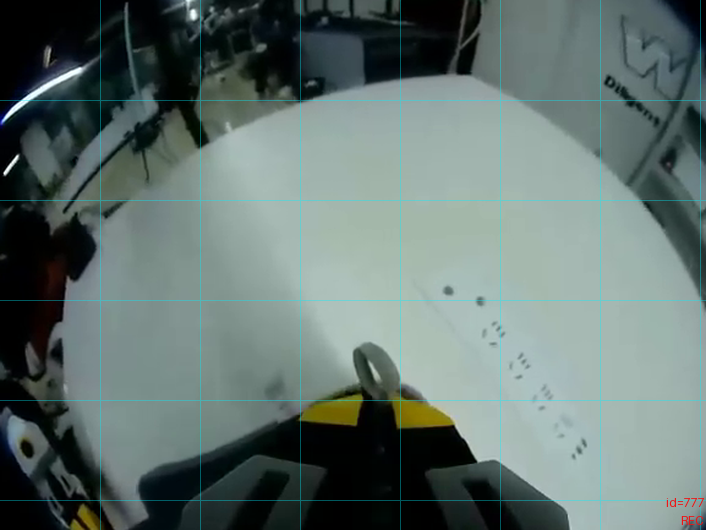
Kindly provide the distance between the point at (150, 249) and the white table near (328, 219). 10.4 inches
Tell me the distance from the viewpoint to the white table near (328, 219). 11.3 inches
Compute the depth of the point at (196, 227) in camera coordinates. 11.8 inches
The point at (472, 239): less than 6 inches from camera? No
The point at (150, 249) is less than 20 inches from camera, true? Yes
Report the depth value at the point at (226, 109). 90.4 inches
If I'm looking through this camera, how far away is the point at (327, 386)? 7.7 inches
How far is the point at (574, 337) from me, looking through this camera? 7.6 inches
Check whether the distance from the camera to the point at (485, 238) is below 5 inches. No
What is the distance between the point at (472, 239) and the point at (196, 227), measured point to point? 13.6 inches
